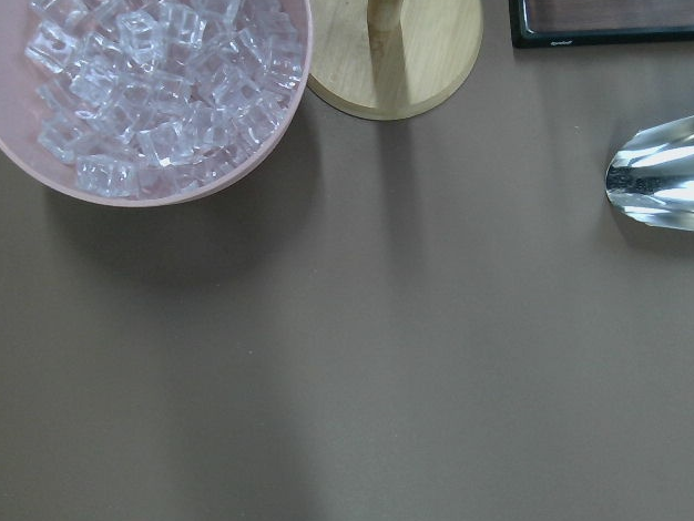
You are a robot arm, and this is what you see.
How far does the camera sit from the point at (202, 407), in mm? 376
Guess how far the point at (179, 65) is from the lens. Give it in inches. 13.4
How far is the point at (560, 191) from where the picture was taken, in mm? 393
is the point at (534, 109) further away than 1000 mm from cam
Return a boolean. false
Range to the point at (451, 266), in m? 0.387
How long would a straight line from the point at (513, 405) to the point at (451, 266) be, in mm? 113
